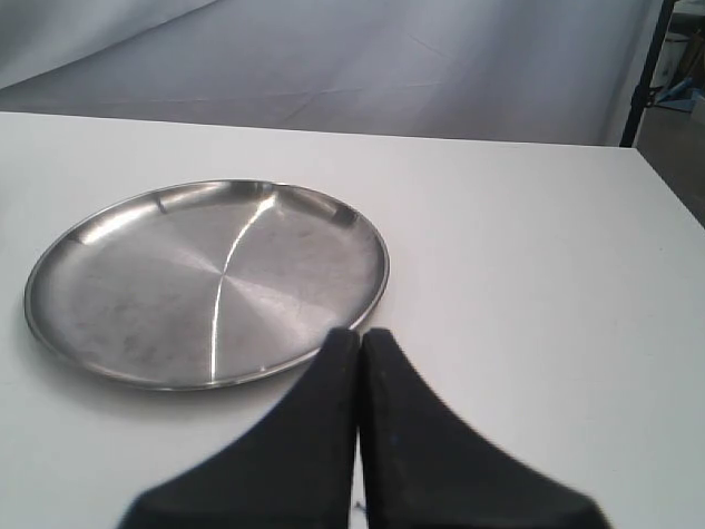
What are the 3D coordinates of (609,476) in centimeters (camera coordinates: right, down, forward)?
(13.9, 11.4, 30.5)

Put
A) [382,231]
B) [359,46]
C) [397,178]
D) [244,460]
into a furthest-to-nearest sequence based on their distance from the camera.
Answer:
[359,46], [397,178], [382,231], [244,460]

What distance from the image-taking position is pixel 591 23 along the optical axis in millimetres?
1032

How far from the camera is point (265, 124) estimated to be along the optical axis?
1.173m

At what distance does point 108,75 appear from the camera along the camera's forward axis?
1.119m

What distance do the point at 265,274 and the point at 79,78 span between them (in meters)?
0.937

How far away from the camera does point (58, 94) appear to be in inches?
45.15

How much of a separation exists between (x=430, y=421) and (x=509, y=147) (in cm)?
62.4

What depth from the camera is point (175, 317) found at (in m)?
0.388

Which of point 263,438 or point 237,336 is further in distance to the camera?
point 237,336

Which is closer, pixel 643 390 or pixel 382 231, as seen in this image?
pixel 643 390

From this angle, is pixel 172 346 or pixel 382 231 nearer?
pixel 172 346

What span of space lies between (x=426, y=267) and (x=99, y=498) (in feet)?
0.908

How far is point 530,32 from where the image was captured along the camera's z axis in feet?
3.432

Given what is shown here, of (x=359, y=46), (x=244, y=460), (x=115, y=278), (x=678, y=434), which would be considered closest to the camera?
(x=244, y=460)

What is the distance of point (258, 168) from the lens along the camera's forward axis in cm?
58.4

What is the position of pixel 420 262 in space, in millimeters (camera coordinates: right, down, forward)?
(57, -2, 457)

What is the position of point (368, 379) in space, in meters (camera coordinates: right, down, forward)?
(0.003, 0.020, 0.095)

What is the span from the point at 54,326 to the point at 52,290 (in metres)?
0.040

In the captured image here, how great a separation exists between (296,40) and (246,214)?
2.275 feet

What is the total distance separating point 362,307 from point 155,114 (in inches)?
37.47

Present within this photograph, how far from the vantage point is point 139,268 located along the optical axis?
1.409 feet

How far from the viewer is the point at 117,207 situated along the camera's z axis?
476mm
